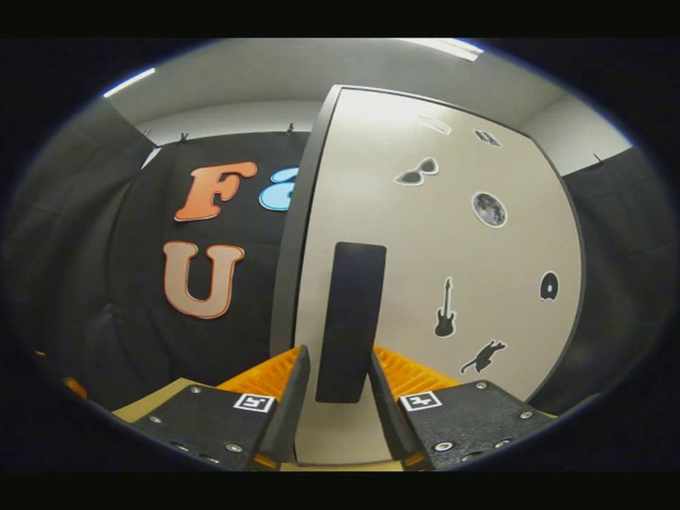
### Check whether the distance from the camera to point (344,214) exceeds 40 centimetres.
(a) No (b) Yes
(a)

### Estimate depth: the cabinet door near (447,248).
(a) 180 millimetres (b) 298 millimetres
(a)

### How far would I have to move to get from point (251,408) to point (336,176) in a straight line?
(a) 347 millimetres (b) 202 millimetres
(b)

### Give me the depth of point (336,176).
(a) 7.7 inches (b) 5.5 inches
(a)

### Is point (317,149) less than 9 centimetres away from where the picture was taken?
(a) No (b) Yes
(a)

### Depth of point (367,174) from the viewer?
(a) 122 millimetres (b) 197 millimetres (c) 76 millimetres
(b)

